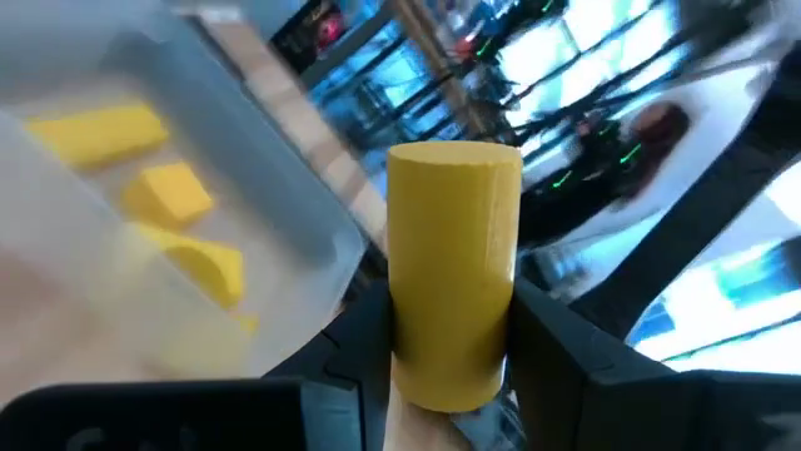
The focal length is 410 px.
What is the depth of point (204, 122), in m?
0.245
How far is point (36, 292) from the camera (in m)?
0.154
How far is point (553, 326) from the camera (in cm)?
7.6
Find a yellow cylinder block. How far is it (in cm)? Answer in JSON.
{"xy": [454, 179], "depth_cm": 7.7}
